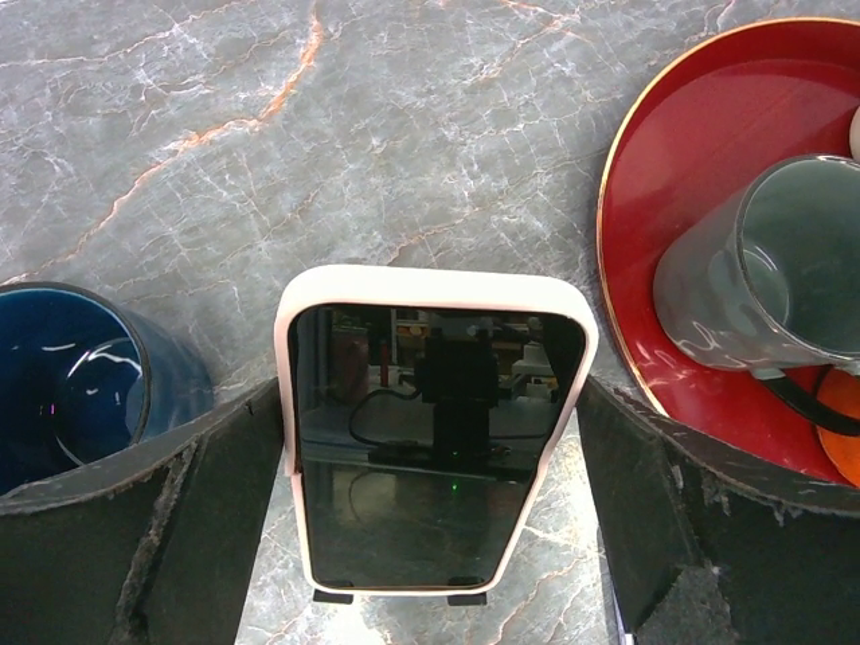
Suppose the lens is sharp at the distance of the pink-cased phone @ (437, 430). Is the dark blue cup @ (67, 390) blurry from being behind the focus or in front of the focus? behind the focus
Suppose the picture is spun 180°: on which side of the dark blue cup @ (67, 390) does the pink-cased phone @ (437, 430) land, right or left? left
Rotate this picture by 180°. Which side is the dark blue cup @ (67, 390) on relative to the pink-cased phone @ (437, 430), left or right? right
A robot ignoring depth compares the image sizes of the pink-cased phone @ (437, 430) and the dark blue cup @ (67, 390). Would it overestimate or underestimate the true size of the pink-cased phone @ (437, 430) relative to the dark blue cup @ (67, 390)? overestimate
